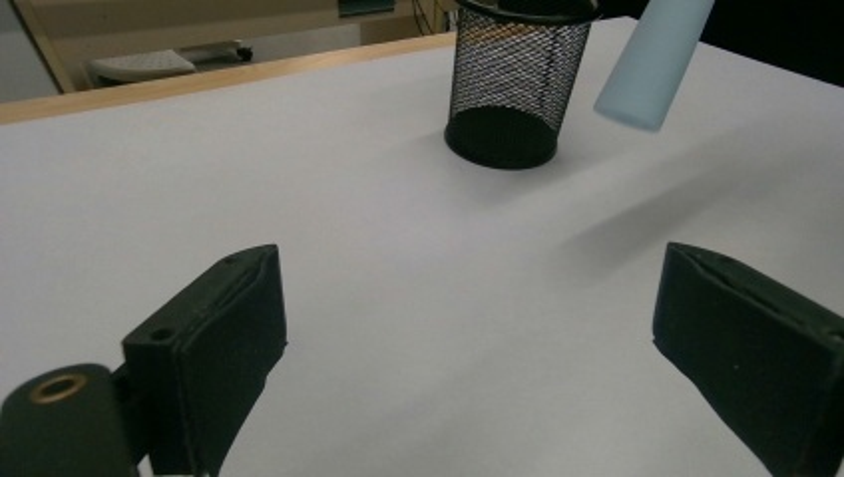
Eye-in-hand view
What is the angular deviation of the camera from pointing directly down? Around 48°
